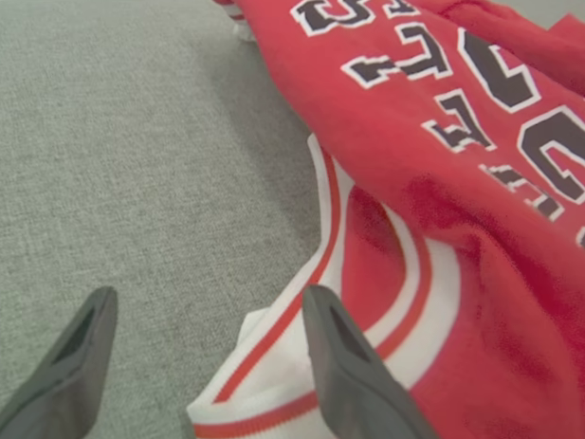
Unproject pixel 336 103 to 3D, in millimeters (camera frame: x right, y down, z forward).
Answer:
(13, -37, 159)

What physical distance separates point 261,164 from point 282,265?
5.4 centimetres

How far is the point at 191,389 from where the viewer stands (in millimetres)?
122

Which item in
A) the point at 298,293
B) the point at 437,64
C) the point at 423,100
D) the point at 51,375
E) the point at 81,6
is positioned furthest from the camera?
the point at 81,6

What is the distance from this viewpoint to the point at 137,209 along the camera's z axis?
16.3 cm

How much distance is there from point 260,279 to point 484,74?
0.136m

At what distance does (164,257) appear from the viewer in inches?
5.95

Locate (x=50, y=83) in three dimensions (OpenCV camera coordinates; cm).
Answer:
(-11.5, -6.6, 21.1)

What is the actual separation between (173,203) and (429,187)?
88 millimetres

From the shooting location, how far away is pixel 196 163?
0.189m

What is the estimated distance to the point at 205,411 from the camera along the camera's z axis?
111mm

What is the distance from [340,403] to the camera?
3.25 inches

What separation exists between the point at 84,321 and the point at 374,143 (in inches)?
3.92

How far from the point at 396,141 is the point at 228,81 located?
12.7 cm

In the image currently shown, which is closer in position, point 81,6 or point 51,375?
point 51,375

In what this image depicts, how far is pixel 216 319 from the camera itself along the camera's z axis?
0.141m

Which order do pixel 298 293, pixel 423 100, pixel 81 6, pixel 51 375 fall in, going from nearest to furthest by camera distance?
pixel 51 375 < pixel 298 293 < pixel 423 100 < pixel 81 6

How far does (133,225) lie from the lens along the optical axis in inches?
6.19

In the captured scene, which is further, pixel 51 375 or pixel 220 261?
pixel 220 261

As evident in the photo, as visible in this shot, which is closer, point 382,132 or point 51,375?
point 51,375

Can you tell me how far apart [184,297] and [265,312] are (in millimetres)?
26

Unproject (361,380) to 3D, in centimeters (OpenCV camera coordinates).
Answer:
(1.2, 2.8, 8.0)

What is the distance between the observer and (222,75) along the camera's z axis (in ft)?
0.819
